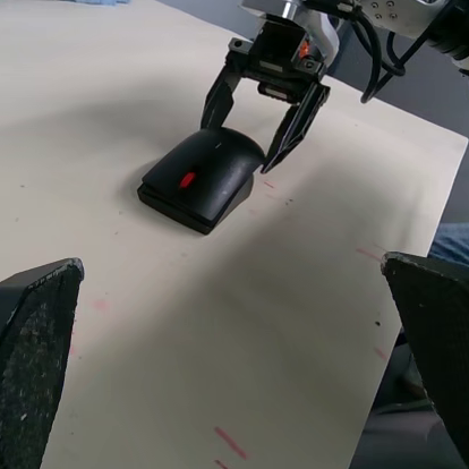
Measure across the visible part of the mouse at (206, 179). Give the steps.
Real size ≈ 6.3 cm
Edges: (174, 147), (235, 208)
Size in the image = √((235 - 174)² + (208 - 147)²) = 86 px
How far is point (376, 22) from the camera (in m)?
0.35
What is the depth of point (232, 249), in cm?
27.7
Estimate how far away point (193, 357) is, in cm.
20.0
